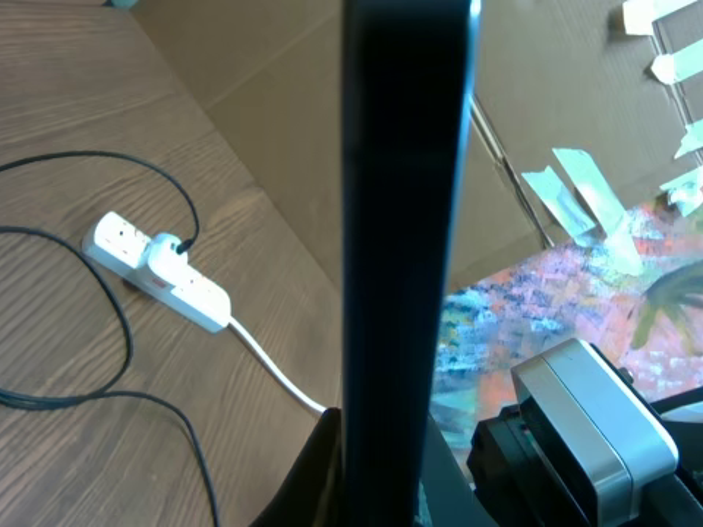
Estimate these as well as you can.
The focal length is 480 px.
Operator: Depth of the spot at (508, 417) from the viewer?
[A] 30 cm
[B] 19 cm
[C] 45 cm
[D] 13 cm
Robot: [B] 19 cm
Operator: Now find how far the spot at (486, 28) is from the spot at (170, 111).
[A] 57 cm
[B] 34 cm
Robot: [A] 57 cm
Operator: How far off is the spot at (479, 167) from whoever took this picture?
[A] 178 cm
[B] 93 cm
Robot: [B] 93 cm
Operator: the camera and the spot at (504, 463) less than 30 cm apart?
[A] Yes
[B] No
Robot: [A] Yes
